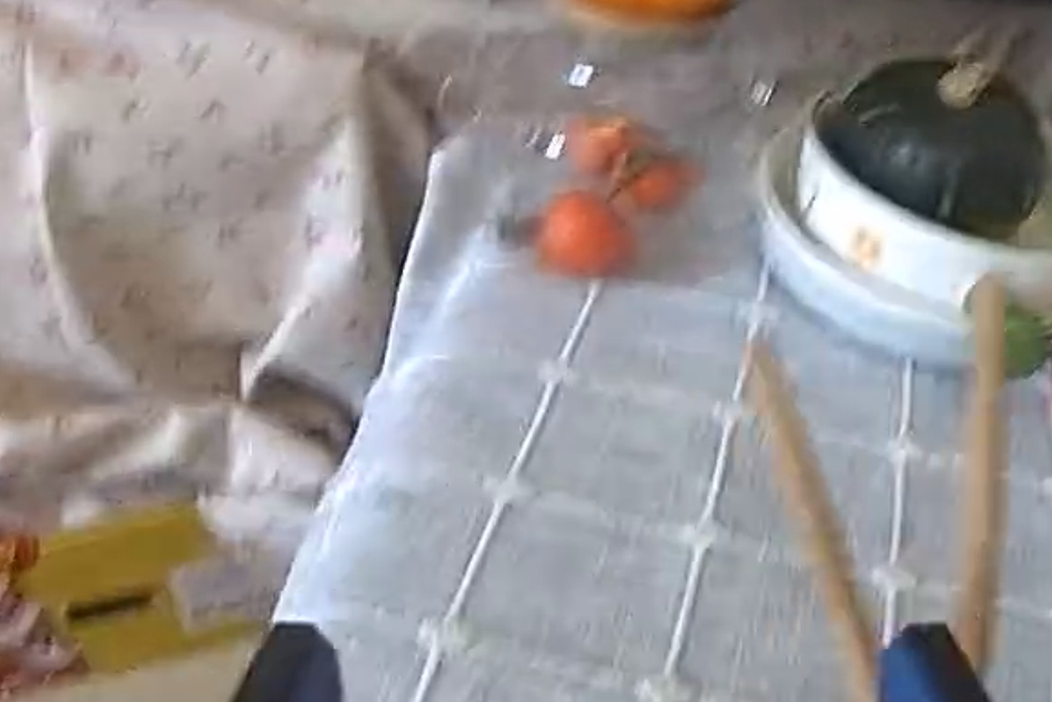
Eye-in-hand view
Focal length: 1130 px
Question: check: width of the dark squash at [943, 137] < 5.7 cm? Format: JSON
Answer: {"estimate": false}

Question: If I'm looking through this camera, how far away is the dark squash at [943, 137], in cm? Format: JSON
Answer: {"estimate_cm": 46.4}

